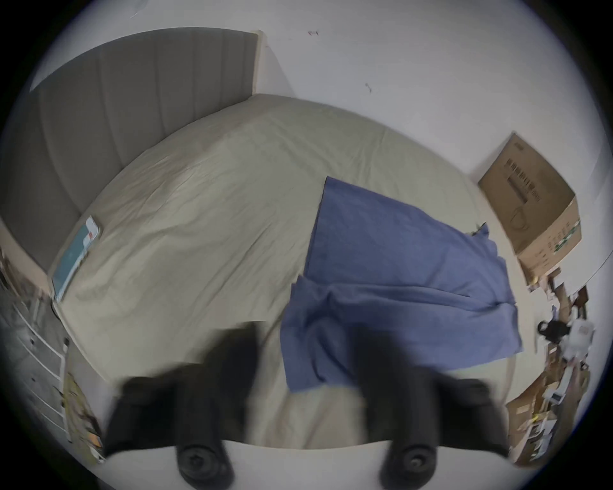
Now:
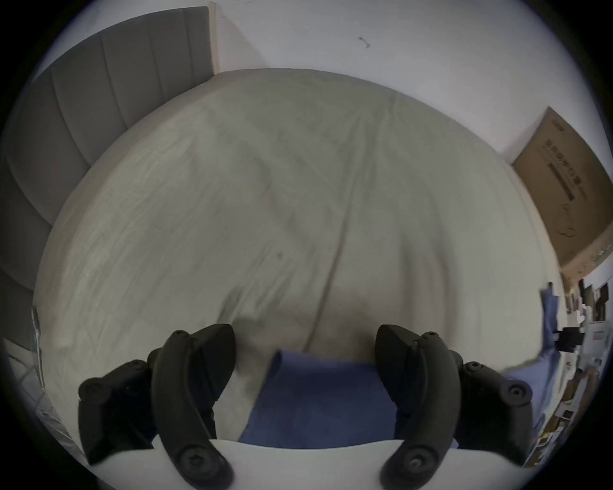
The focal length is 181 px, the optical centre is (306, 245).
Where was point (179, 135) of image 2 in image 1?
[267, 135]
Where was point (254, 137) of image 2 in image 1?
[316, 148]
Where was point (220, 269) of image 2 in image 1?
[322, 187]
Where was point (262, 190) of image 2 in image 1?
[329, 168]
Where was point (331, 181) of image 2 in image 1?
[354, 171]
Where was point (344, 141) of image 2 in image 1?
[356, 157]
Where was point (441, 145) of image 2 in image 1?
[406, 164]
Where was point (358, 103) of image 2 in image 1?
[360, 138]
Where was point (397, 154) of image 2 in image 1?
[380, 165]
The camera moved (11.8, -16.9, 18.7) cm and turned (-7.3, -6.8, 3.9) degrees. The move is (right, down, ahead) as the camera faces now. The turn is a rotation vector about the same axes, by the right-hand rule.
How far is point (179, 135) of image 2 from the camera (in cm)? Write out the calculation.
Match in image 1: (267, 135)
Lens distortion: too large to triangulate
Depth ~ 20.0 cm
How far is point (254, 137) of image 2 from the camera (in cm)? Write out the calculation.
Match in image 1: (316, 148)
Lens distortion: too large to triangulate
Depth ~ 19.1 cm
